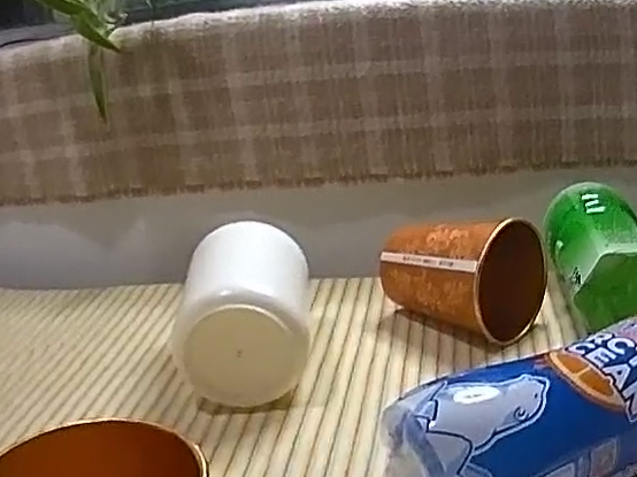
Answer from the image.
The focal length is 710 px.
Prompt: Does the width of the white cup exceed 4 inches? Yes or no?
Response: No.

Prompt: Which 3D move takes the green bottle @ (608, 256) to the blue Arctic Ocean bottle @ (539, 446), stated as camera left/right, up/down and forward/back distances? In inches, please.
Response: Left 3.3 inches, down 2.7 inches, back 5.3 inches.

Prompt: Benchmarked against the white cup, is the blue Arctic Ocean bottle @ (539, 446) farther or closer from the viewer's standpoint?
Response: Closer.

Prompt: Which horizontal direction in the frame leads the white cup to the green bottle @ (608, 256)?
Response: Right.

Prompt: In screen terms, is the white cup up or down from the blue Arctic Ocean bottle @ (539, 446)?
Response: Up.

